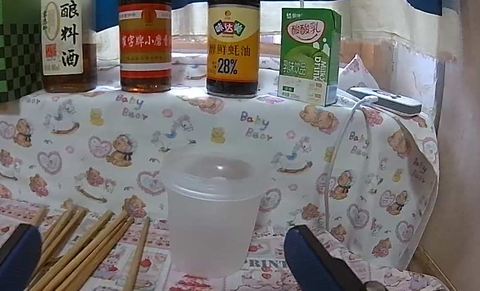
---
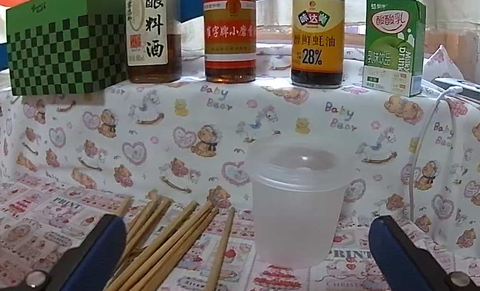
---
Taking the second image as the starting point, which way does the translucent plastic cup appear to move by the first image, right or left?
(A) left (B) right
A
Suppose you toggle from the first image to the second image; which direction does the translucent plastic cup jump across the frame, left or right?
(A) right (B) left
A
